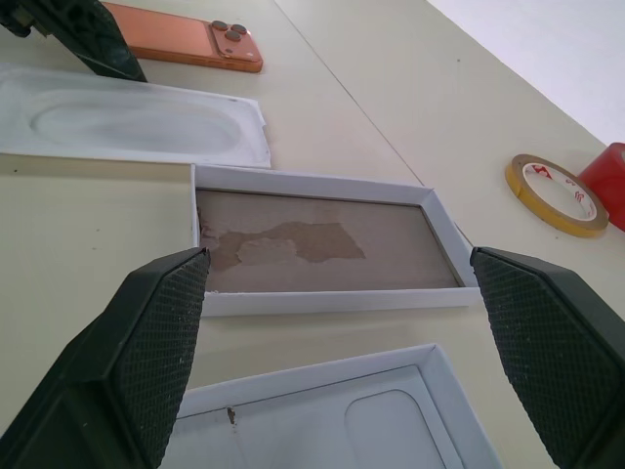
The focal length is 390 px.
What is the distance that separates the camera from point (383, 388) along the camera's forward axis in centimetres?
19.2

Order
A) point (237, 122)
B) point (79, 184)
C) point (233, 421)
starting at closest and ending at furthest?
point (233, 421), point (79, 184), point (237, 122)

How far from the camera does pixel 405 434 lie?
0.592 feet

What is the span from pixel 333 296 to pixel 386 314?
4.0cm

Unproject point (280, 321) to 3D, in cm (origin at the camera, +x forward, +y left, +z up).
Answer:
(20.0, 1.4, -4.5)

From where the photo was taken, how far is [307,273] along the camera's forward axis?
0.744 ft

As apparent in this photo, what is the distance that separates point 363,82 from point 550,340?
1.334ft

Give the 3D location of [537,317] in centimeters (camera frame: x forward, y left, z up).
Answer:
(7.4, -4.4, -1.6)

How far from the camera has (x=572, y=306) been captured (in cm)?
6.6

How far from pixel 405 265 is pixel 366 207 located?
2.13 inches

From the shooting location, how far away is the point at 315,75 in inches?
16.05

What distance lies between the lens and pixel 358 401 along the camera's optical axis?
18.4 cm

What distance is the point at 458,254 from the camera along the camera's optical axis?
10.78 inches

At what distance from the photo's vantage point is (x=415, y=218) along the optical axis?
0.293 m

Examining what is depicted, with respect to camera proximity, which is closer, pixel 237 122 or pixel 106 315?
pixel 106 315

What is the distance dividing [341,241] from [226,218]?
75 millimetres

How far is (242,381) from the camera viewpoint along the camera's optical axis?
0.157 metres

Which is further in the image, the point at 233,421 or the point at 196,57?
the point at 196,57

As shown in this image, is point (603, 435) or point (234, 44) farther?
point (234, 44)

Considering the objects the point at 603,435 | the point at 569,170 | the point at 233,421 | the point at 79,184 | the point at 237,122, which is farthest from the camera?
the point at 569,170

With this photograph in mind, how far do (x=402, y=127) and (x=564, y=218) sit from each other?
171mm

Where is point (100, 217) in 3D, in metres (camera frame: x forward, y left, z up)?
(0.211, 0.114, 0.009)

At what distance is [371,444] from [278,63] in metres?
0.363
